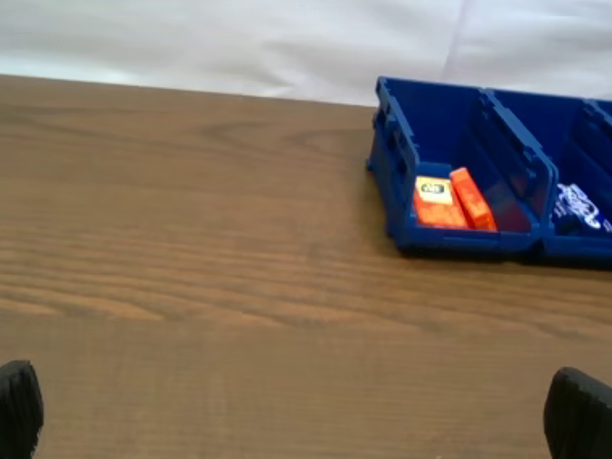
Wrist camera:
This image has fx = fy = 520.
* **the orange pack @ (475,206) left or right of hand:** Right
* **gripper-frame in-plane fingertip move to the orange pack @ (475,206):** Right: 14.2 cm and down: 11.0 cm
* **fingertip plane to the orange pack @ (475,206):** 30.3 cm
